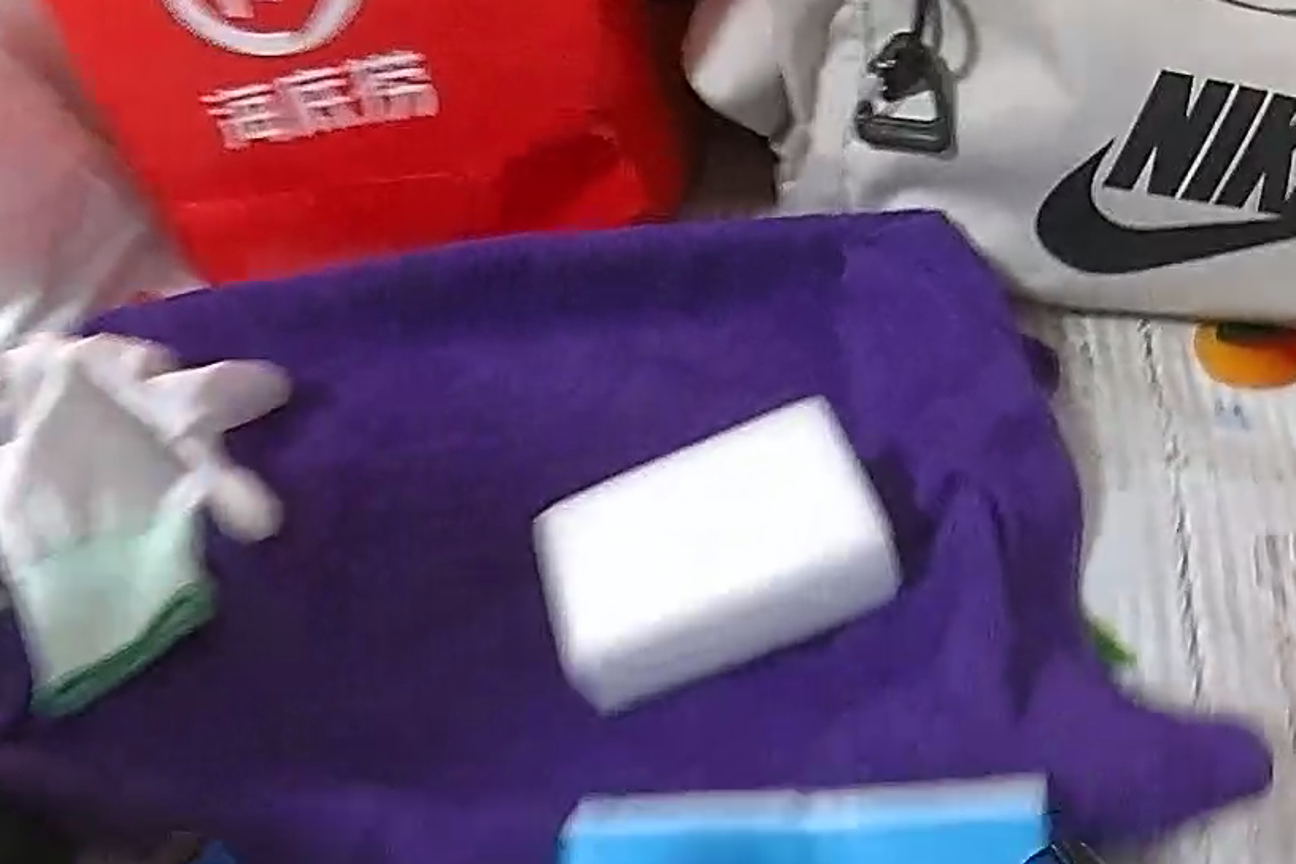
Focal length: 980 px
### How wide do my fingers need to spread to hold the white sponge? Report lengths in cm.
5.5

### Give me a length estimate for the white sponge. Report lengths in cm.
8.3

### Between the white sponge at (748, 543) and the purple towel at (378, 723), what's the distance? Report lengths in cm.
11.4

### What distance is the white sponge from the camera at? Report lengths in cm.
22.9

